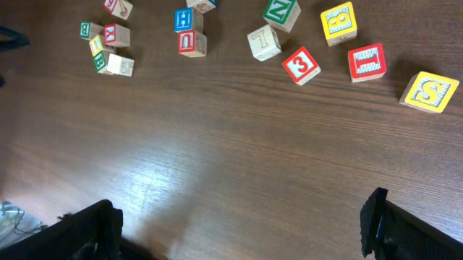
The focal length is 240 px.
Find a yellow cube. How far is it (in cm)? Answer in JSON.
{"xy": [431, 89], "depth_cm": 21.2}
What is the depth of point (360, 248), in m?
0.27
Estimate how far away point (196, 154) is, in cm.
37.3
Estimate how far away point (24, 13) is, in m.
0.59
